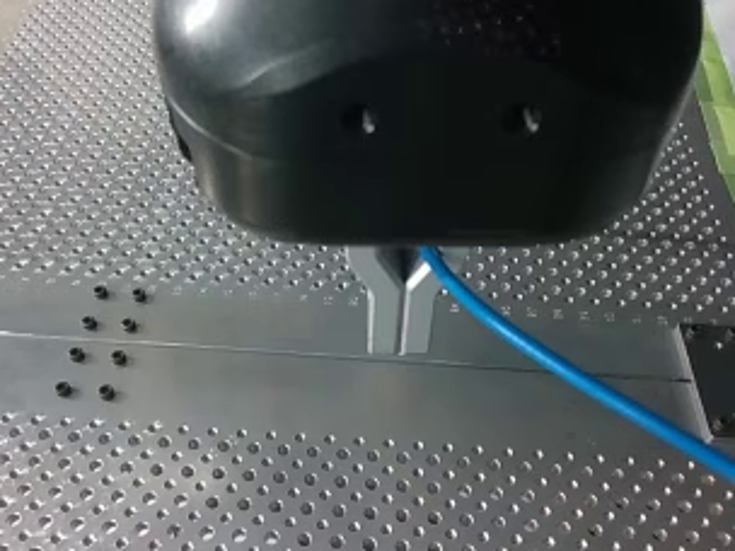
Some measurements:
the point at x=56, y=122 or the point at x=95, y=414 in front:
The point at x=95, y=414.
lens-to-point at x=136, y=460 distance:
0.47 metres.
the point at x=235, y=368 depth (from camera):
0.53 metres.
